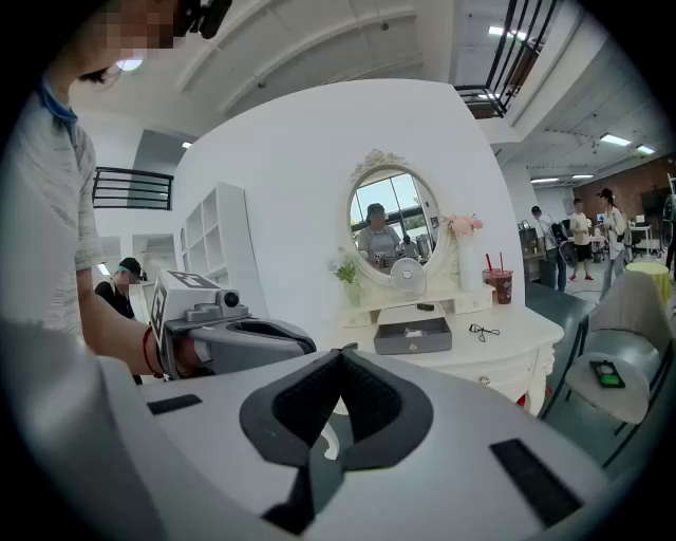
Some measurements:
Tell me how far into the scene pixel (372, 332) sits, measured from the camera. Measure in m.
0.670

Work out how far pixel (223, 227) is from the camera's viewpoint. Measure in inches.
38.0

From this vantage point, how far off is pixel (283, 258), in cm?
106.7

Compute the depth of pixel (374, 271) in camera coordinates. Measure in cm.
82.2

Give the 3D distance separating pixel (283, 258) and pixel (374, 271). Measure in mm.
626

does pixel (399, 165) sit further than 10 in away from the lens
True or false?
true

